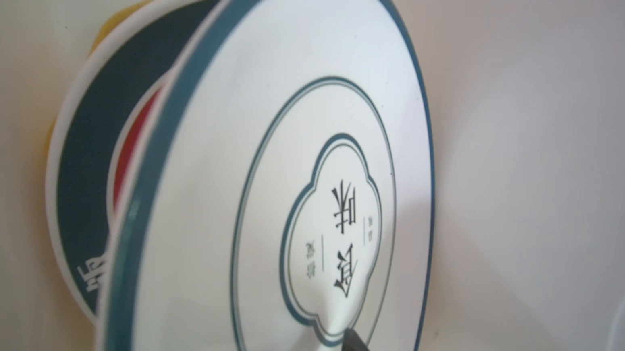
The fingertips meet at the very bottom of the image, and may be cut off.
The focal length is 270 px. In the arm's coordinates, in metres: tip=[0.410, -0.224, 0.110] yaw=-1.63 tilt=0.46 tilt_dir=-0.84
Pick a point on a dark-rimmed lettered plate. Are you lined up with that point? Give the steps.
Dark-rimmed lettered plate: pixel (81, 162)
Spot straight below the gripper: (278, 346)
Error right in the image ≈ -0.069 m
Error up in the image ≈ 0.058 m
Image right, in the arm's axes = (cos(yaw), sin(yaw)) = (cos(-1.63), sin(-1.63)) = (-0.059, -0.998)
Image up, in the arm's axes = (-sin(yaw), cos(yaw)) = (0.998, -0.059)
Move = error right * image right + error up * image up = -0.069 * (-0.059, -0.998) + 0.058 * (0.998, -0.059) = (0.062, 0.065) m
Goal = tip + move = (0.410, -0.224) + (0.062, 0.065) = (0.472, -0.159) m
Distance to move = sqrt(0.062^2 + 0.065^2) = 0.090 m
Lined up (within 0.02 m)? 0.090 >= 0.02, so no
